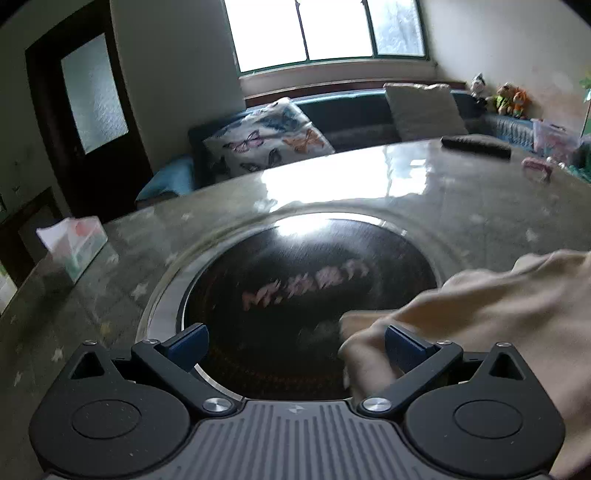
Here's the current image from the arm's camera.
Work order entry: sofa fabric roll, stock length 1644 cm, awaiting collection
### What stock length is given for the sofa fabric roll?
The stock length given is 1644 cm.

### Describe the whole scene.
A shiny grey table with a dark circular panel fills the middle of the view, with a cream cloth on the right and a tissue box on the left. Behind it is a dark sofa with light cushions under a bright window, and a dark door stands to the left. The black and blue jaws of a gripper reach in from the bottom.

### Is the cream garment near [480, 314] in front of the tissue box near [74, 244], as seen from the camera? True or false?
True.

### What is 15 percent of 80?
15 percent of 80 is 12.

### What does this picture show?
It shows a gripper's two open jaws in front of a table with a dark round panel in its top and a cream cloth lying on it, with a sofa and a window behind.

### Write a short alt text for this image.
A robot gripper faces a glossy table with a round dark centre in a living room.

